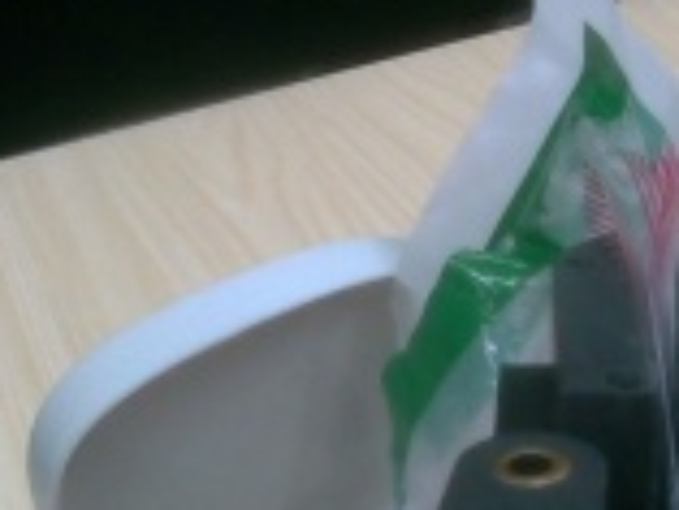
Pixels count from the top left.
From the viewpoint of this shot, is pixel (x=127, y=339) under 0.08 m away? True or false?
False.
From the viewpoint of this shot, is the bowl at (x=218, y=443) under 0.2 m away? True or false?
True.
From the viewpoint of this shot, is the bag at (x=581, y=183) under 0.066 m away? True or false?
False.
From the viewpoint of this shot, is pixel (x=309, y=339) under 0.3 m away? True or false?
True.
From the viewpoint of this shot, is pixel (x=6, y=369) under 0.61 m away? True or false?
True.
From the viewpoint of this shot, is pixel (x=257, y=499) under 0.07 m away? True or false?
False.
